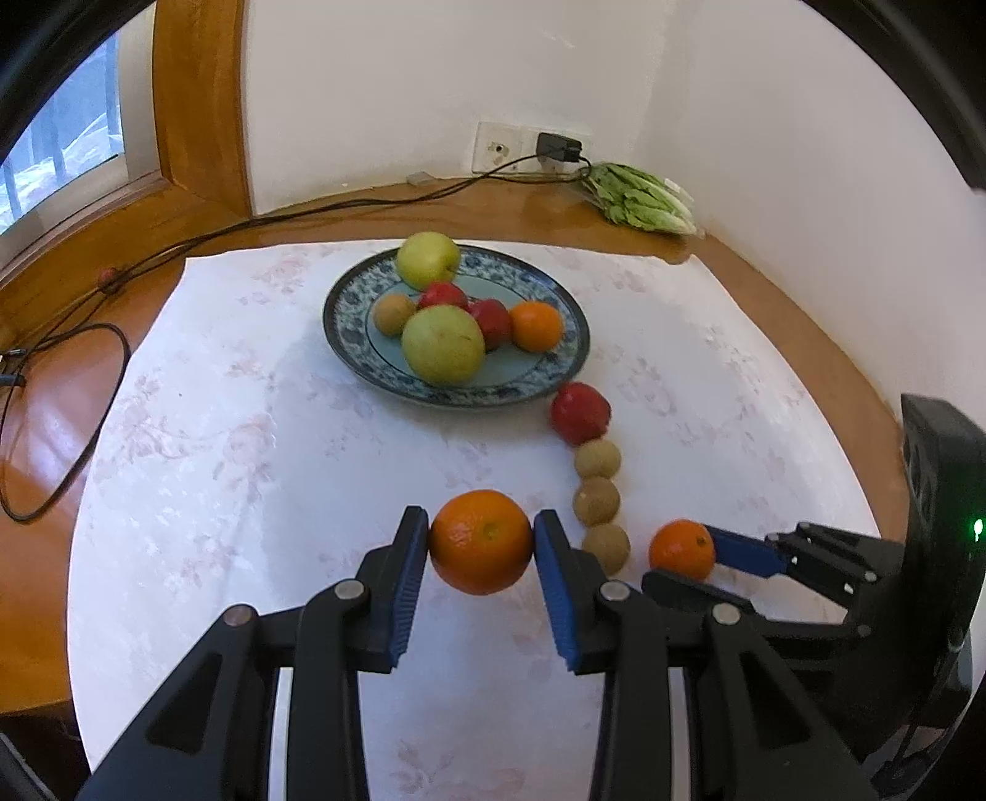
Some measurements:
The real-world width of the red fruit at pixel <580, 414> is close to 1.3 inches.
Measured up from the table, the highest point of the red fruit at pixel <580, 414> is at 1.1 inches.
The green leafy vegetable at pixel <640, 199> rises 2.6 inches from the table.
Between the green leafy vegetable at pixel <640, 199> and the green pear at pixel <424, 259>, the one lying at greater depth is the green leafy vegetable.
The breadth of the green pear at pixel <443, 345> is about 1.7 inches.
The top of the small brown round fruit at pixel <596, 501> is 0.8 inches above the table.
